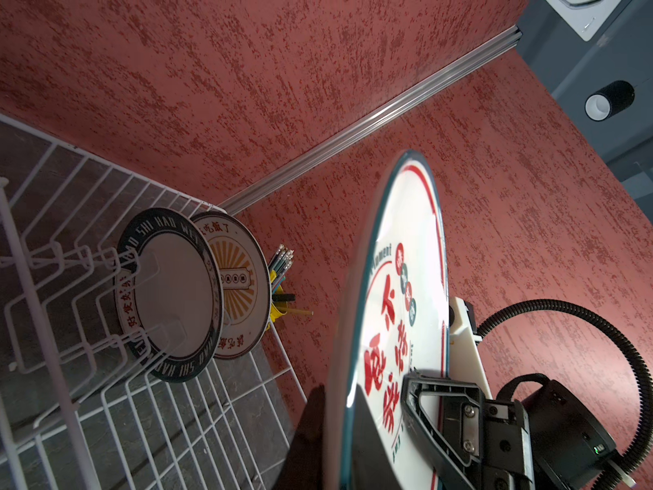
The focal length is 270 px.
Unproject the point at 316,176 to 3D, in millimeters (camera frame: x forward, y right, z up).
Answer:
(782, -28, 182)

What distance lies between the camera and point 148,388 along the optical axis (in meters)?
0.329

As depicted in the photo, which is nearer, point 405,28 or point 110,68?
point 110,68

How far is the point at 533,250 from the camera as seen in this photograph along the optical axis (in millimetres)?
648

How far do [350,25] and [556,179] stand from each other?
600mm

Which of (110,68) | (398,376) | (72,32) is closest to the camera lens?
(398,376)

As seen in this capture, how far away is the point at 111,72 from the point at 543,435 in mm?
608

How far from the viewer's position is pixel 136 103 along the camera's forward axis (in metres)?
0.427

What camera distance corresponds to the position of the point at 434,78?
728mm

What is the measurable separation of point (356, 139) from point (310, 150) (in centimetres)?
13.4

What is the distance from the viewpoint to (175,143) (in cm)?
52.7

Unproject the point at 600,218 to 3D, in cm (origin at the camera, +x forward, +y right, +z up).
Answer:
(63.0, 65.6, 5.9)

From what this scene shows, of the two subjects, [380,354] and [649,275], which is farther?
[649,275]

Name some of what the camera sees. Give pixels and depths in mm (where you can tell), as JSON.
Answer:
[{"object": "rack", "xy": [54, 254]}, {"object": "plate", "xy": [397, 305], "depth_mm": 158}]

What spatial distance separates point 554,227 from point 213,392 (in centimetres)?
80.1

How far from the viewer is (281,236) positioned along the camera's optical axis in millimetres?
774

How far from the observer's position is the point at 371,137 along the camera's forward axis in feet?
2.522

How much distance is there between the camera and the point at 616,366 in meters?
0.583
